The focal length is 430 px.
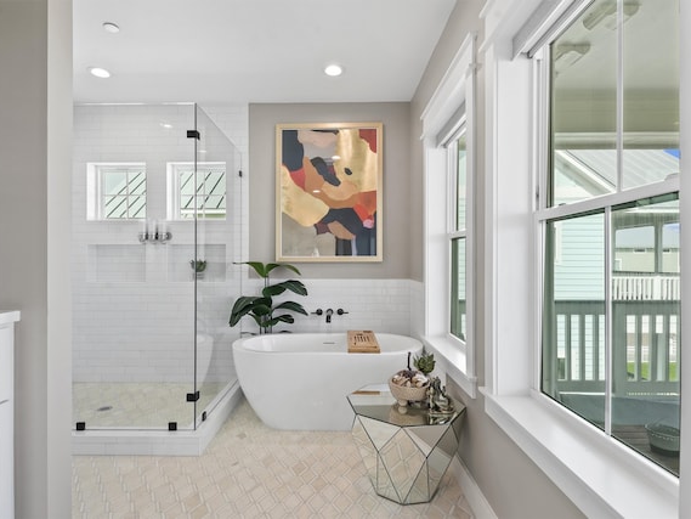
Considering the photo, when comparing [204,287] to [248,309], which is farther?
[248,309]

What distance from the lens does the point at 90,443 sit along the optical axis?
8.05 ft

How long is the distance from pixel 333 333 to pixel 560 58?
104 inches

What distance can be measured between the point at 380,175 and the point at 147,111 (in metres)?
1.90

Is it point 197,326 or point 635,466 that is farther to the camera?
point 197,326

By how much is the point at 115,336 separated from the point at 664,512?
113 inches

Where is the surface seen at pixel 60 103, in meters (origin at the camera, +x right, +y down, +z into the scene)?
(-1.03, -0.56, 1.51)

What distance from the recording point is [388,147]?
3.78m

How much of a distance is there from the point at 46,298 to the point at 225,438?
5.34 feet

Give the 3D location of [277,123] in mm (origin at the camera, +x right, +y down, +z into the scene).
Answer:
(-606, -1206, 3766)

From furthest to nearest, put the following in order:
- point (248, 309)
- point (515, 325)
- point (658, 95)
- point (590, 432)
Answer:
point (248, 309)
point (515, 325)
point (590, 432)
point (658, 95)

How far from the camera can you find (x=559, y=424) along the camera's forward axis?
4.67 feet

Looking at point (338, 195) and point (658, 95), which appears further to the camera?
point (338, 195)

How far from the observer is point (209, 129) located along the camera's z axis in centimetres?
297

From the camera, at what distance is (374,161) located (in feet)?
12.3

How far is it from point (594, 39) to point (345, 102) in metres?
2.62

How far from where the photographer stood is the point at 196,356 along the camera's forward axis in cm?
277

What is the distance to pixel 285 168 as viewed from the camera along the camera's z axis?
3.75 meters

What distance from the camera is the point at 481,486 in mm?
1880

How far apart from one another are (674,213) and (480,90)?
1.11 meters

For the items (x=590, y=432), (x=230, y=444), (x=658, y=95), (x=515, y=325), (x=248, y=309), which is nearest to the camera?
(x=658, y=95)

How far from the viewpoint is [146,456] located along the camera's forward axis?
2446 mm

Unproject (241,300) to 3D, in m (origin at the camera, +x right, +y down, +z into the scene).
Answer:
(-0.87, 0.34, 3.51)
